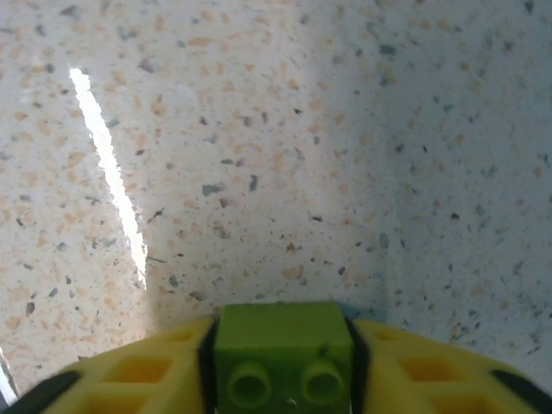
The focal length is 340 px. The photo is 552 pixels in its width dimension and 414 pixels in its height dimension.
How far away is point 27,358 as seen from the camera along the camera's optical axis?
0.303ft

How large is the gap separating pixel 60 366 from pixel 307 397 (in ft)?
0.230

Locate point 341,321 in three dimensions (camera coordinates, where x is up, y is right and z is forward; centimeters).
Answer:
(-2.8, 1.6, 8.4)

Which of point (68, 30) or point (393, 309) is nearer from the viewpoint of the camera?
point (68, 30)

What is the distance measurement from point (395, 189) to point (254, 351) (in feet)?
0.174

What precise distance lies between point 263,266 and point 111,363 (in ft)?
0.134

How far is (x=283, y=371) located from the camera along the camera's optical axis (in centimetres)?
7.6

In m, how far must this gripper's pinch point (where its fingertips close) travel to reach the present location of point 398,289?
0.035

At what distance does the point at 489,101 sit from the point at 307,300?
0.070 m

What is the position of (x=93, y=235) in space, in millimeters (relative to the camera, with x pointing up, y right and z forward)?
(-6, -47, 85)

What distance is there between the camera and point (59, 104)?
0.255 ft

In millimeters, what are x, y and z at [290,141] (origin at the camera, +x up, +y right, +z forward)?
(17, 3, 83)

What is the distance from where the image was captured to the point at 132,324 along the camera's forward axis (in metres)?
0.092

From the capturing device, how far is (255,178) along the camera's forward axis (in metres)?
0.085

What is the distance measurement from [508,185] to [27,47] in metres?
0.122

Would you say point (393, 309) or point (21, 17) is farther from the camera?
point (393, 309)

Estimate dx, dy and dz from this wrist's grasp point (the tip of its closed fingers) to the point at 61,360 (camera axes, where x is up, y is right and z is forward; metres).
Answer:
(-0.007, -0.061, 0.000)

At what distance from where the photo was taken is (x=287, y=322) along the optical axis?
0.275 ft

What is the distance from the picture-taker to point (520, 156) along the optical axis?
8.8 centimetres

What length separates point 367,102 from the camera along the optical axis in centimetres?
8.2

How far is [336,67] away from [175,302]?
0.239 feet

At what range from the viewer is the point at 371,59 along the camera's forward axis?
8.0 centimetres

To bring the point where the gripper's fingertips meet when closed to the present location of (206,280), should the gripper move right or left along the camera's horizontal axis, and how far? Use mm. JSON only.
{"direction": "left", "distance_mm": 20}
